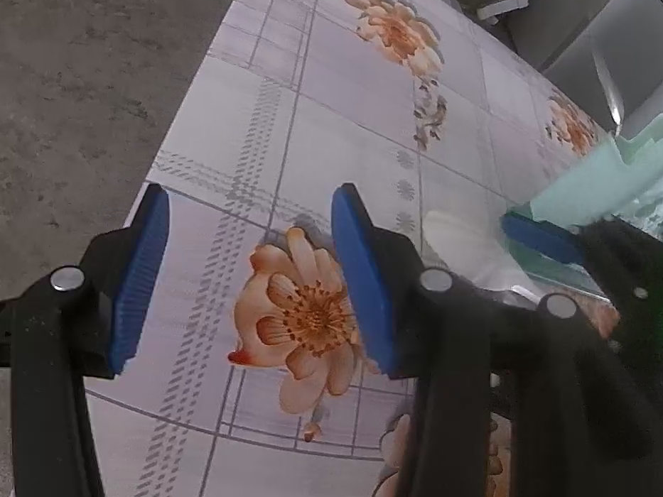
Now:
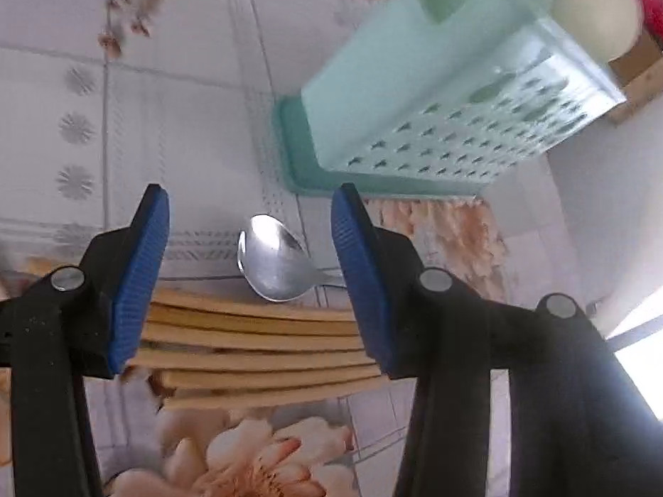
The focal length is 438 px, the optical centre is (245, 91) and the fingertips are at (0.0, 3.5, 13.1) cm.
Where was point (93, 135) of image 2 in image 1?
[414, 197]
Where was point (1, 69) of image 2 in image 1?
[357, 138]
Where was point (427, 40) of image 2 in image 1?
[620, 174]
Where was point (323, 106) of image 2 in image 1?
[546, 207]
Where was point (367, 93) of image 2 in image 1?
[578, 201]
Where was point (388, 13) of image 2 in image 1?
[597, 153]
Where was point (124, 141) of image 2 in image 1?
[431, 205]
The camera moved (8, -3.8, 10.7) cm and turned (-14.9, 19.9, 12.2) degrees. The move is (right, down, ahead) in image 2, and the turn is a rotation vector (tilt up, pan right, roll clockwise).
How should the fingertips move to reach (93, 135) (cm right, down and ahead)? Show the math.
Match in image 1: (414, 197)
Lens distortion: too large to triangulate
Depth ≈ 17.8 cm
Right of the camera ≈ -6.5 cm
Down from the camera ≈ 1.9 cm
From the fingertips = (right, down, depth) - fingertips = (-6.5, 1.9, 17.8) - (0.0, 3.5, 13.1) = (-6.5, -1.6, 4.7) cm
Between the fingers? no
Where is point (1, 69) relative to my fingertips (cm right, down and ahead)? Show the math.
Match in image 1: (357, 138)
Lens distortion: too large to triangulate
Depth ≈ 17.0 cm
Right of the camera ≈ -10.6 cm
Down from the camera ≈ -1.0 cm
From the fingertips = (right, down, depth) - fingertips = (-10.6, -1.0, 17.0) - (0.0, 3.5, 13.1) = (-10.6, -4.5, 3.9) cm
Between the fingers? no
